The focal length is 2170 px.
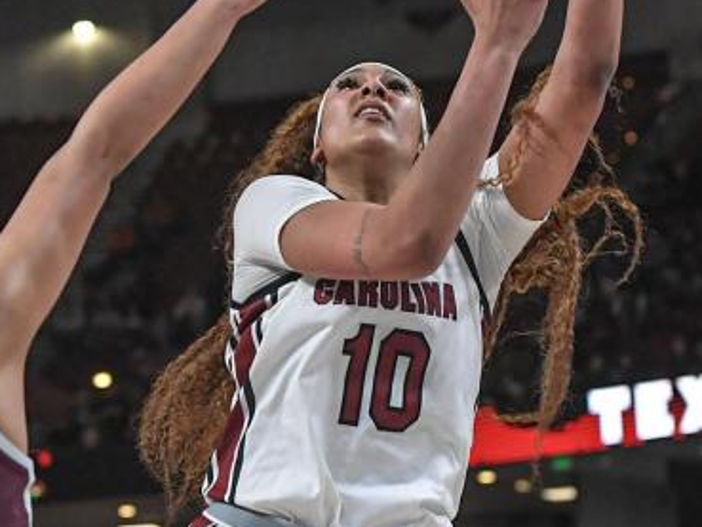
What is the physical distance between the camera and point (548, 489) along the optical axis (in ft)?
91.1

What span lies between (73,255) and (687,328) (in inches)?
813

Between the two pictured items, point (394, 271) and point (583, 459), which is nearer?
point (394, 271)

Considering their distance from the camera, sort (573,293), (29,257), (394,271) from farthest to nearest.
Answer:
1. (573,293)
2. (394,271)
3. (29,257)

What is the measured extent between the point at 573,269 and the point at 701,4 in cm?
2443

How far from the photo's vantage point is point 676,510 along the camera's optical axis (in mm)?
26565

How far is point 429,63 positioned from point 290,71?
201 cm

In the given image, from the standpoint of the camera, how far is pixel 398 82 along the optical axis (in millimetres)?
4910

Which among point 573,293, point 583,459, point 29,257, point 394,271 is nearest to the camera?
point 29,257

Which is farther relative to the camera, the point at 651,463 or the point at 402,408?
the point at 651,463

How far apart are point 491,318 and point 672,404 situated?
58.3ft

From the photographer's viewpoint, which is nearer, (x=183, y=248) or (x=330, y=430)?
(x=330, y=430)

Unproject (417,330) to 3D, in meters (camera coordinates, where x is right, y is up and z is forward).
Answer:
(0.14, -0.14, 4.59)

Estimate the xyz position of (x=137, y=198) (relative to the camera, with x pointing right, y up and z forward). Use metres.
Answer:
(-2.95, 0.90, 30.01)

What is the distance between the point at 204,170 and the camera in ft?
97.5

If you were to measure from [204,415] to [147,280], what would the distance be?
22894mm

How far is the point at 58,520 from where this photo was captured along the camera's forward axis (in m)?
27.2

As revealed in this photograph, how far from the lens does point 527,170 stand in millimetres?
4837

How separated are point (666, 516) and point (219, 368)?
2251cm

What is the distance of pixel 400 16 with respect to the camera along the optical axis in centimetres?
3070

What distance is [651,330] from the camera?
2405 cm

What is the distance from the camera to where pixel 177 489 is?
533cm

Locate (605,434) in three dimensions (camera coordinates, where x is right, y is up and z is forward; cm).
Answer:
(262, -177, 2289)
